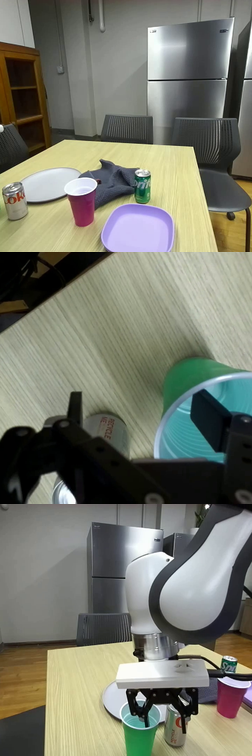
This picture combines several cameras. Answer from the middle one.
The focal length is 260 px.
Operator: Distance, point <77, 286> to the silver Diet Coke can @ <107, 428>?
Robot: about 14.2 cm
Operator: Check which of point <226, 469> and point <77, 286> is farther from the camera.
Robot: point <77, 286>
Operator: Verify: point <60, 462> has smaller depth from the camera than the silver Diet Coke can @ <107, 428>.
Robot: yes
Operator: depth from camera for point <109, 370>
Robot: about 26.9 cm
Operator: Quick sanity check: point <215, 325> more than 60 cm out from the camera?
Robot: no
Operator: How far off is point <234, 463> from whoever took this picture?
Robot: about 9.3 cm
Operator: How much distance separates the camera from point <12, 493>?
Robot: about 8.1 cm
